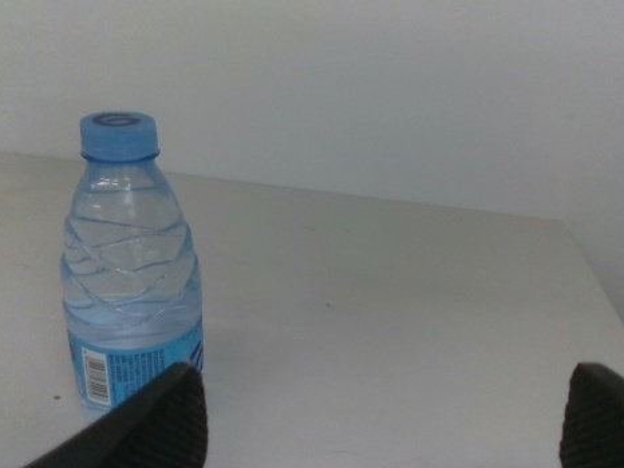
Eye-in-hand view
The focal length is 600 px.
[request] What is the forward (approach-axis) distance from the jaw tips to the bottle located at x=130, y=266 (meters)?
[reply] 0.155 m
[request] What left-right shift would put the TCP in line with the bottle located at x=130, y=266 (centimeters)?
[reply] left: 11.1 cm
